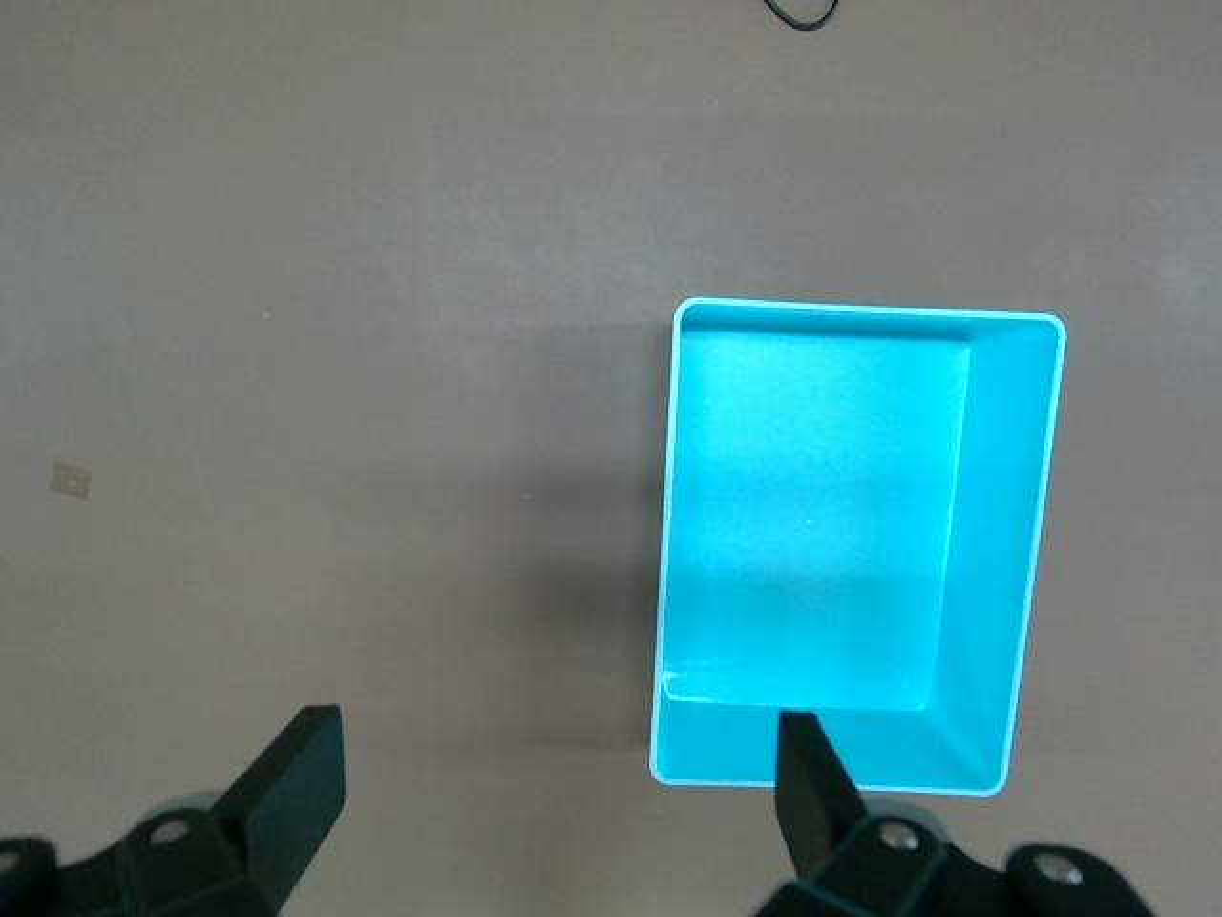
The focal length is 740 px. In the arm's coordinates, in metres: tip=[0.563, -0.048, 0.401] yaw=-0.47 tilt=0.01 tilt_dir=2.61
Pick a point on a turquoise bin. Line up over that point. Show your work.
Turquoise bin: at (860, 449)
Where the gripper would land: (603, 479)
Gap right in the image ~ 0.194 m
Gap up in the image ~ 0.021 m
Image right, in the arm's axes = (cos(yaw), sin(yaw)) = (cos(-0.47), sin(-0.47)) = (0.892, -0.453)
Image up, in the arm's axes = (-sin(yaw), cos(yaw)) = (0.453, 0.892)
Move = gap right * image right + gap up * image up = 0.194 * (0.892, -0.453) + 0.021 * (0.453, 0.892) = (0.183, -0.069) m
Target = tip + move = (0.563, -0.048) + (0.183, -0.069) = (0.746, -0.117) m
Length of the move = sqrt(0.183**2 + (-0.069)**2) = 0.196 m
Lined up before the move (within 0.02 m)? 0.196 >= 0.02, so no
